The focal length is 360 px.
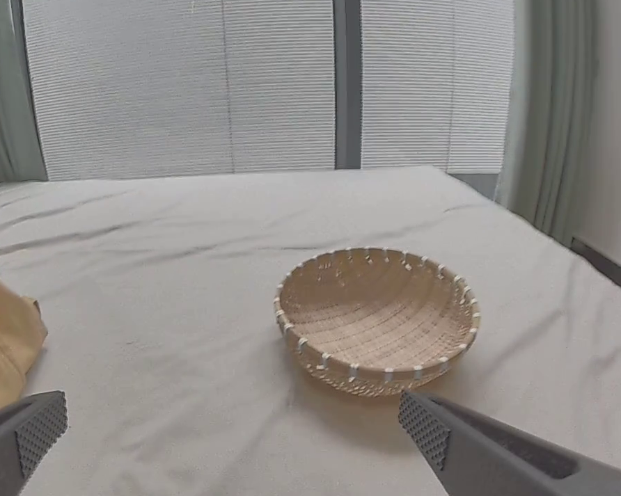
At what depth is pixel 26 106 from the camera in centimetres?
113.8

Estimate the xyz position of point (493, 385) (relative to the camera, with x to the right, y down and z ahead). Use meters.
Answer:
(0.244, 0.179, 0.450)

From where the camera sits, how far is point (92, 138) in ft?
4.443

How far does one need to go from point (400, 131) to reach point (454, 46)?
0.427 metres

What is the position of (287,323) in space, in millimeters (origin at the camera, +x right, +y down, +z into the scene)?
(-28, 94, 449)

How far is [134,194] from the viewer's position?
112.0cm

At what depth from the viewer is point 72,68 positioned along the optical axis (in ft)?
3.992

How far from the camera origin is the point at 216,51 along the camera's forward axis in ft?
4.324

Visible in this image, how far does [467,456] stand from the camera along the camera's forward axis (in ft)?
0.251

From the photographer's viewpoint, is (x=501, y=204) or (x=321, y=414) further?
(x=501, y=204)

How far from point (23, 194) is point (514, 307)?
1.558m

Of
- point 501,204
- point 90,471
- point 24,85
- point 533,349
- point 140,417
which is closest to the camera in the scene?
point 90,471

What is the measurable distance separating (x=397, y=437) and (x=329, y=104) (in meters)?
1.387

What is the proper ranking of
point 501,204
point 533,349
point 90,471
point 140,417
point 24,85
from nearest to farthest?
point 90,471
point 140,417
point 533,349
point 24,85
point 501,204

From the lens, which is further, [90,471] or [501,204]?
[501,204]

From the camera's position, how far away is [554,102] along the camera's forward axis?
1.361 m

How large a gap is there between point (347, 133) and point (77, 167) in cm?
121.5

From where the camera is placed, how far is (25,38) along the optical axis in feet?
3.643

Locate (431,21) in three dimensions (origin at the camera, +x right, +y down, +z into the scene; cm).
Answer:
(52.9, -89.6, 130.0)

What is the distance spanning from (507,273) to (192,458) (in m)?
0.667

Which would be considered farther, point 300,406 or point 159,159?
point 159,159

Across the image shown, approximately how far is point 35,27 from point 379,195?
161.5 centimetres

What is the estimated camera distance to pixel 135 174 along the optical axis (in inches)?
57.46
